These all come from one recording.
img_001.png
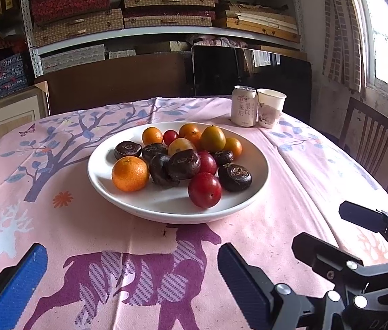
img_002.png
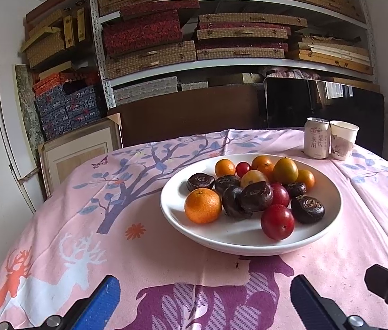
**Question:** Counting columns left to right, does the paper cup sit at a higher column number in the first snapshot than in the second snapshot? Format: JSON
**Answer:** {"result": "no"}

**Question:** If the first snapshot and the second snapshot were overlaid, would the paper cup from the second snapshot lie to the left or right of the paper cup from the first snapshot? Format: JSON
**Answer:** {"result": "right"}

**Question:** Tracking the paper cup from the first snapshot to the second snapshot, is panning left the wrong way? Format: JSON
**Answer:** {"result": "yes"}

